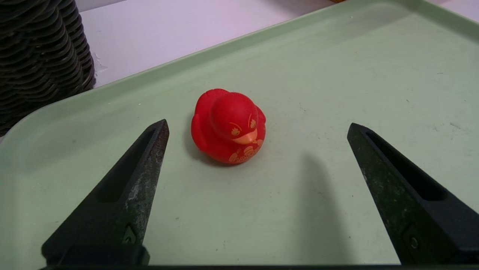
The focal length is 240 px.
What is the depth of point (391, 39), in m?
0.22
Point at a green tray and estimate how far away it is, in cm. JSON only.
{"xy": [369, 63], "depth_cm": 20.4}
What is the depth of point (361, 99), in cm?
18.0
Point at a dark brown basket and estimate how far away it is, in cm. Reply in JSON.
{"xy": [47, 72], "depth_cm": 15.1}
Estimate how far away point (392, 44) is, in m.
0.22
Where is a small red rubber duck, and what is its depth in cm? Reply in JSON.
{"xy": [228, 128], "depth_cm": 12.4}
